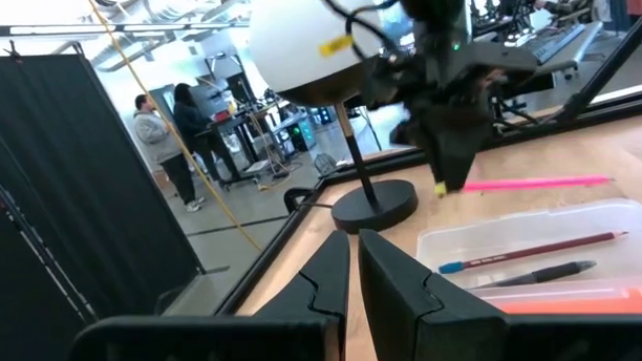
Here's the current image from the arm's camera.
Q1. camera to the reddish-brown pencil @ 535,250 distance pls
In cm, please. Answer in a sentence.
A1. The reddish-brown pencil @ 535,250 has a depth from the camera of 37 centimetres.

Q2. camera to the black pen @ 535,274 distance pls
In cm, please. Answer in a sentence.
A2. The black pen @ 535,274 has a depth from the camera of 34 centimetres.

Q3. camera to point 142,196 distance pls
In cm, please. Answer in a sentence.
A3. Point 142,196 has a depth from the camera of 234 centimetres.

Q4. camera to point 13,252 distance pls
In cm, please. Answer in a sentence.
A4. Point 13,252 has a depth from the camera of 160 centimetres.

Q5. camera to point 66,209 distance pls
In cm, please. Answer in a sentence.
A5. Point 66,209 has a depth from the camera of 186 centimetres.

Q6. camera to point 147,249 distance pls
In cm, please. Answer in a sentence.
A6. Point 147,249 has a depth from the camera of 227 centimetres.

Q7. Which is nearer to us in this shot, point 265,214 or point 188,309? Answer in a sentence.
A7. In the comparison between point 265,214 and point 188,309, the closer to the camera is point 188,309.

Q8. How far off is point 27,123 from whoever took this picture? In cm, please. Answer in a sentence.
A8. The estimated depth of point 27,123 from the camera is 177 centimetres.

